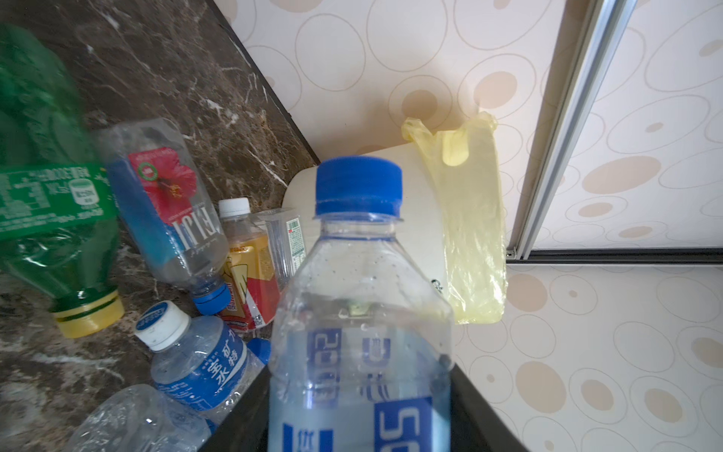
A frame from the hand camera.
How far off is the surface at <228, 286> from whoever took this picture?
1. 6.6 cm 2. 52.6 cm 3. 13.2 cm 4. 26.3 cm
4
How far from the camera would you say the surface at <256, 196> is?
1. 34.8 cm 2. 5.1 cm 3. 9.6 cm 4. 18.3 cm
1
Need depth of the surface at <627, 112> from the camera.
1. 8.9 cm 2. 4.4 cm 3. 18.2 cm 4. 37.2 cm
4
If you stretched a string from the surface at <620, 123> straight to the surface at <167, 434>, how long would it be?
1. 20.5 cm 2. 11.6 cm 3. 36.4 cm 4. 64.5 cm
4
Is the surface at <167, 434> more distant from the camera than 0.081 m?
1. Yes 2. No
1
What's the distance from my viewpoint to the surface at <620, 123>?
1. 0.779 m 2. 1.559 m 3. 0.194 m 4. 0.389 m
4
